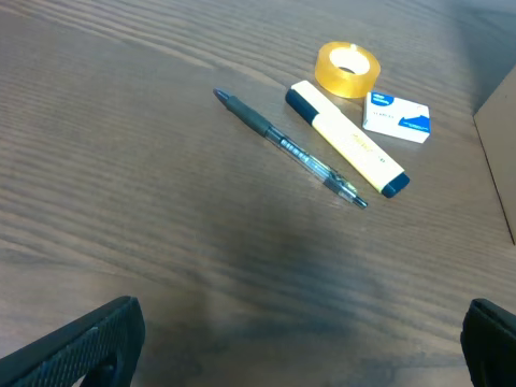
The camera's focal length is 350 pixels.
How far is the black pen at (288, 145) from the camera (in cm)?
26.4
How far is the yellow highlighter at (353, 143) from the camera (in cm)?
26.8
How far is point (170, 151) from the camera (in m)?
0.235
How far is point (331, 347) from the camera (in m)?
0.189
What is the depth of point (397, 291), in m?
0.215
